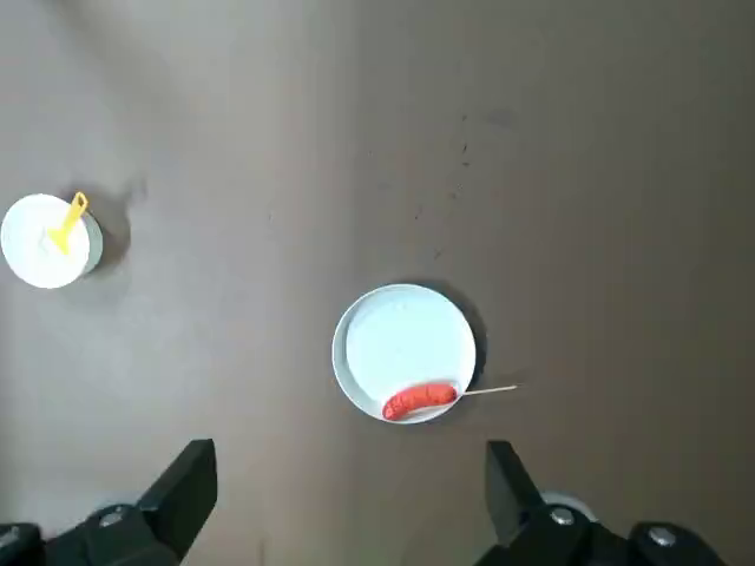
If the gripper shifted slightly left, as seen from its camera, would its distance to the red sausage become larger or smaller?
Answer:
larger
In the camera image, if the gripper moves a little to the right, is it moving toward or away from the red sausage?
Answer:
toward
